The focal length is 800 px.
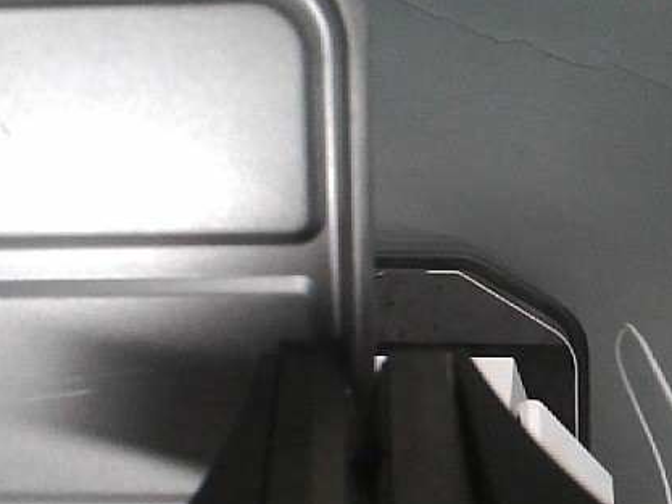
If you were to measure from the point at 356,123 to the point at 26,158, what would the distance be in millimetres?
49

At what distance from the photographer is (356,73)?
10.8 centimetres

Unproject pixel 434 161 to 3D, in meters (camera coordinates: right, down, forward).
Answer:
(0.122, -0.112, 0.978)

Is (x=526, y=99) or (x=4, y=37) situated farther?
(x=526, y=99)

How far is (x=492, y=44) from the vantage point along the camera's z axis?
0.876 metres

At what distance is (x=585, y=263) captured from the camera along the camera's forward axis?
1.000 metres

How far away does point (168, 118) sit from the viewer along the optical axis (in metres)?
0.116

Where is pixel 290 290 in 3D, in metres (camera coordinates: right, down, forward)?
(-0.007, 0.006, 0.116)

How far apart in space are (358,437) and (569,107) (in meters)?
0.867

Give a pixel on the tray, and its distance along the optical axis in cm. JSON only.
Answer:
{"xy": [84, 121], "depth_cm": 11.7}

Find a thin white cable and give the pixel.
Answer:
(647, 429)

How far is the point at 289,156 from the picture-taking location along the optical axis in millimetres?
117

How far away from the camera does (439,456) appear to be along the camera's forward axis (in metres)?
0.094

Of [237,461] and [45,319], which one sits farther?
[45,319]

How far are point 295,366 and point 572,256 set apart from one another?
937 millimetres

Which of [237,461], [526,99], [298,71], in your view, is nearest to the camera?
[237,461]

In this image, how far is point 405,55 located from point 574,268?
344mm

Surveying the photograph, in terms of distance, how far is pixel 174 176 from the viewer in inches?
4.67

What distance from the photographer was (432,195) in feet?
3.266
